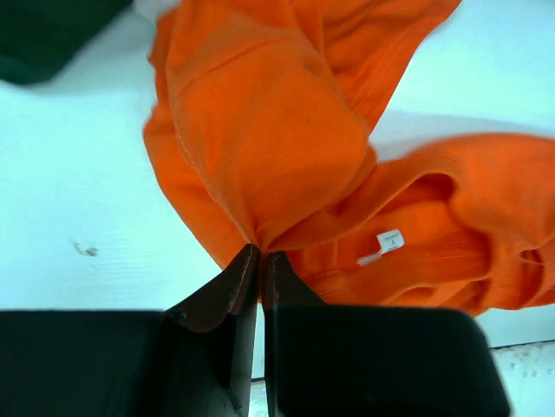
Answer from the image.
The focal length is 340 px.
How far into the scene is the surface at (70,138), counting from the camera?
9.3 inches
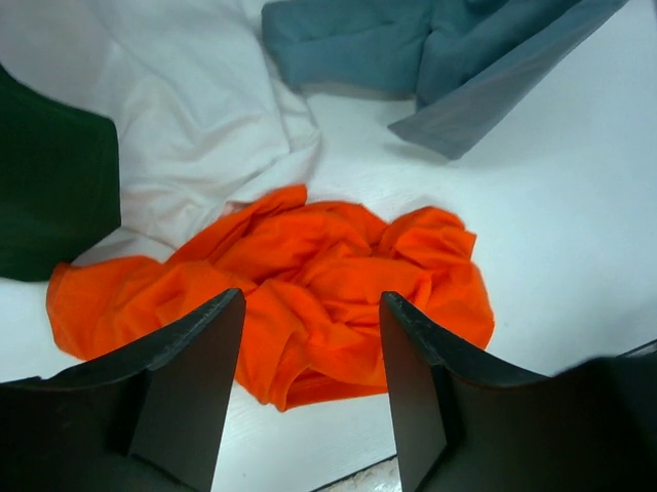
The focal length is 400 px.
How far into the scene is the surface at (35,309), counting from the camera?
13.5 inches
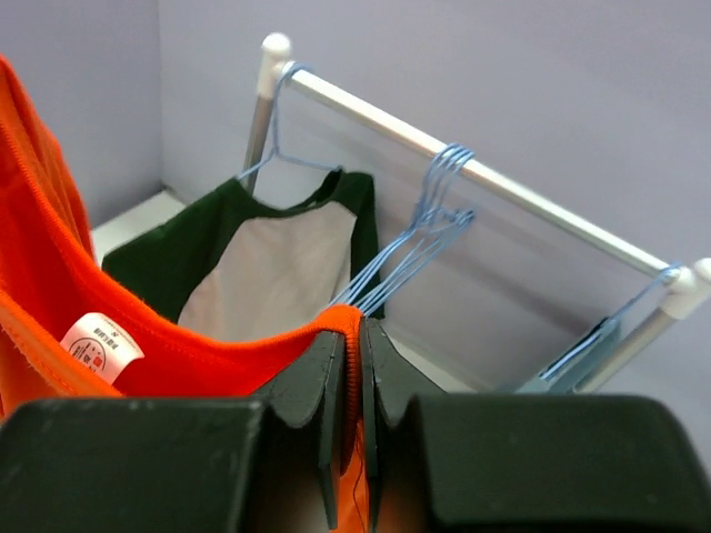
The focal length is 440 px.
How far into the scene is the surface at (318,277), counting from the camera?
29.2 inches
